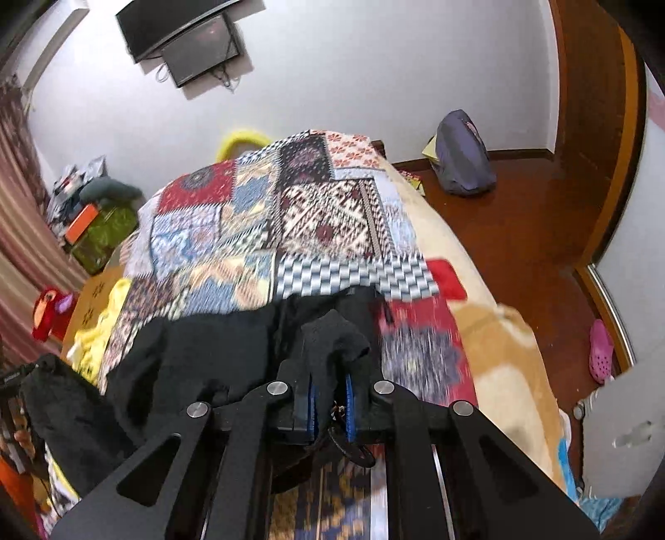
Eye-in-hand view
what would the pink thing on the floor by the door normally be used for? wearing on a foot
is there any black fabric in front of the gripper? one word Yes
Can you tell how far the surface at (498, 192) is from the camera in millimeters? 1133
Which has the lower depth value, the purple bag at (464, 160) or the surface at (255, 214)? surface at (255, 214)
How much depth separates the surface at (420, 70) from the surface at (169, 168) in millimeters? 373
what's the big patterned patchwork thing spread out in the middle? It's a patchwork quilt or bedspread covering a bed.
